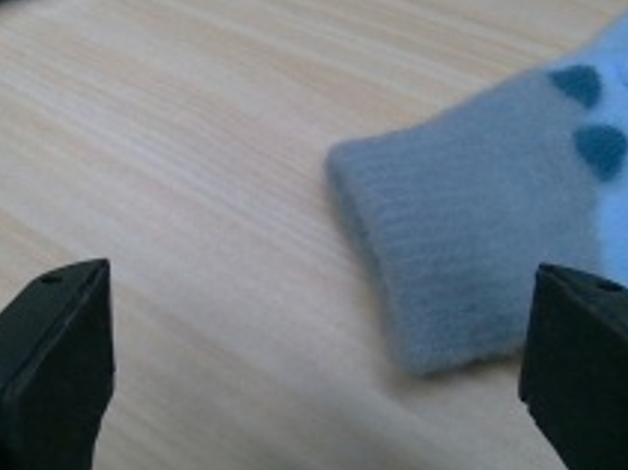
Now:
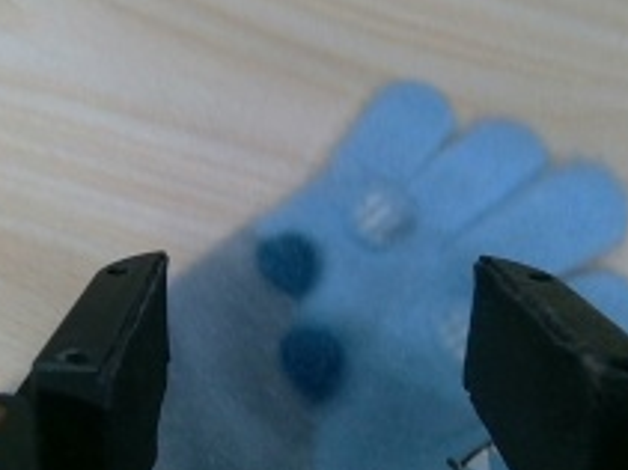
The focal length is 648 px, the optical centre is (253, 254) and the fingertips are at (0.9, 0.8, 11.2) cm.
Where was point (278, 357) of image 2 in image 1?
[572, 144]
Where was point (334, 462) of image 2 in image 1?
[616, 229]
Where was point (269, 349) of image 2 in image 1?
[564, 138]
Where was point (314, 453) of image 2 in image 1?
[597, 221]
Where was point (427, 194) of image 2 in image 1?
out of view
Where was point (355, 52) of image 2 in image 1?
out of view
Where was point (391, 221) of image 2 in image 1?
out of view
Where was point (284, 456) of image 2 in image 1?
[572, 219]
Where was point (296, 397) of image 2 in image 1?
[586, 174]
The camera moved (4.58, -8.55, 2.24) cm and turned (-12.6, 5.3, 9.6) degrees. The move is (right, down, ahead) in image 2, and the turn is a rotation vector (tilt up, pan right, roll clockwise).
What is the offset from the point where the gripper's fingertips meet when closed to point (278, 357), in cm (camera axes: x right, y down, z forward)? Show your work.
In image 1: (572, 144)
Lens distortion: small
Corrected for the turn = (572, 144) rotated by (12.6, -5.3, -9.6) degrees = (485, -53)
Parallax in y = -53 - 357 = -410 px
Pixels from centre = -53 - 254 = -307 px
Depth = (focal length × move down - pixels from centre × move ahead) / parallax = (648 × (-8.55) - (-307) × 2.24) / (-410) = (-5540.4 - (-687.68)) / (-410) = -4852.72 / (-410) = 11.8 cm
Right of the camera = (x - centre x) × depth / focal length = (278 - 253) × 11.8 / 648 = 0.5 cm
Down from the camera = (y - centre y) × depth / focal length = (357 - 254) × 11.8 / 648 = 1.9 cm
From the fingertips = (right, down, depth) - fingertips = (0.5, 1.9, 11.8) - (0.9, 0.8, 11.2) = (-0.4, 1.1, 0.6) cm
Would closing now pinch that exact spot? maybe
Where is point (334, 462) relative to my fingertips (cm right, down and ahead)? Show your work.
In image 1: (616, 229)
Lens distortion: small
Corrected for the turn = (616, 229) rotated by (12.6, -5.3, -9.6) degrees = (533, 32)
Parallax in y = 32 - 462 = -430 px
Pixels from centre = 32 - 254 = -222 px
Depth = (focal length × move down - pixels from centre × move ahead) / parallax = (648 × (-8.55) - (-222) × 2.24) / (-430) = (-5540.4 - (-497.28)) / (-430) = -5043.12 / (-430) = 11.7 cm
Right of the camera = (x - centre x) × depth / focal length = (334 - 253) × 11.7 / 648 = 1.5 cm
Down from the camera = (y - centre y) × depth / focal length = (462 - 254) × 11.7 / 648 = 3.8 cm
From the fingertips = (right, down, depth) - fingertips = (1.5, 3.8, 11.7) - (0.9, 0.8, 11.2) = (0.6, 3.0, 0.5) cm
Would closing now pinch that exact spot? no
